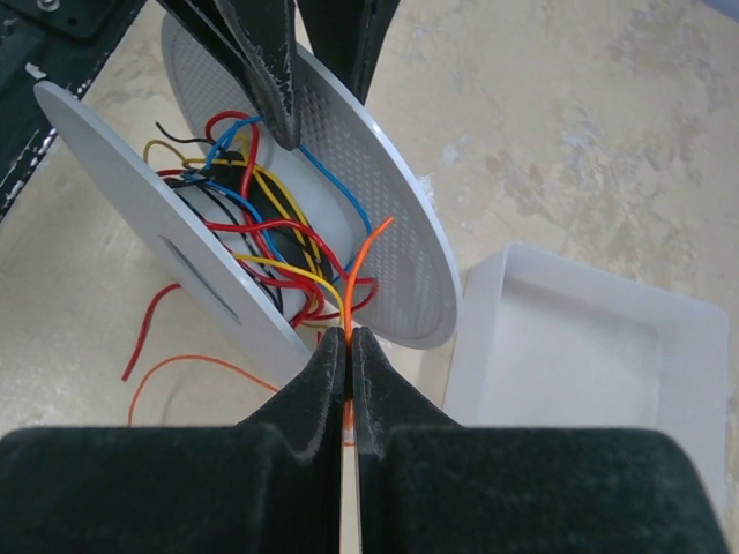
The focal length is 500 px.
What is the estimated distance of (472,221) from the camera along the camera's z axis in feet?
1.272

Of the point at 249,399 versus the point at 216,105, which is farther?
the point at 249,399

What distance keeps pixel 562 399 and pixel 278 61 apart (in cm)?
32.0

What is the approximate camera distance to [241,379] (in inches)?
12.56

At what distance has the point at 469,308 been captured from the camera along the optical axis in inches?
13.82

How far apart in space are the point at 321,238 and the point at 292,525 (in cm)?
16.6

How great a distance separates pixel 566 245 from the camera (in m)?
0.402

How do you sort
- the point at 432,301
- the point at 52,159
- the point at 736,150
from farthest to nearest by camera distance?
1. the point at 736,150
2. the point at 52,159
3. the point at 432,301

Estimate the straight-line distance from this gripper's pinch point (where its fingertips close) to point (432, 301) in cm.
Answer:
5.7

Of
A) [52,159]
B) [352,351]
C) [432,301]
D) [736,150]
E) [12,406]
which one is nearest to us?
[352,351]

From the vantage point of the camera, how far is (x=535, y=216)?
402 mm

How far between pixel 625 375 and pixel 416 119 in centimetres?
25.4

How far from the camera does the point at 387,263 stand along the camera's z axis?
0.205 metres

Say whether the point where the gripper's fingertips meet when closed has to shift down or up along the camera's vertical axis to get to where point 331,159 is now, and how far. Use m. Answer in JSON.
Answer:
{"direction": "up", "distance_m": 0.061}

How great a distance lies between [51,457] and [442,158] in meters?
0.386

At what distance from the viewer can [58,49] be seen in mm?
341

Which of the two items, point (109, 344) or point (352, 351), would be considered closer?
point (352, 351)

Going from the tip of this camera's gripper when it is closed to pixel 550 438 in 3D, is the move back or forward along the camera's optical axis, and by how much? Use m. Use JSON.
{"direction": "back", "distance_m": 0.116}

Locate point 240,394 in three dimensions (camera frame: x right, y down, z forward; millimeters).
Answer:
(-82, 75, 316)

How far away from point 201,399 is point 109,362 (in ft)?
0.200

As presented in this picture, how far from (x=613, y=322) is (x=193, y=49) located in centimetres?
34.9

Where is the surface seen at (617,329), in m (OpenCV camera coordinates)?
(0.192, 0.041, 0.392)

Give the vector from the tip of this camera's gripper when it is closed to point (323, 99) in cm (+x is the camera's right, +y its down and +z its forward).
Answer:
(-0.9, -7.5, 1.5)

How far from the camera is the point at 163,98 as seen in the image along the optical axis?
35.4cm

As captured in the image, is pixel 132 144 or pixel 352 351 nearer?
pixel 352 351

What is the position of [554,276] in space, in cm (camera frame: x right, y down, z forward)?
(13.2, 0.0, 36.2)

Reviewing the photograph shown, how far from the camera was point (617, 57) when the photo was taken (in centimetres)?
46.7
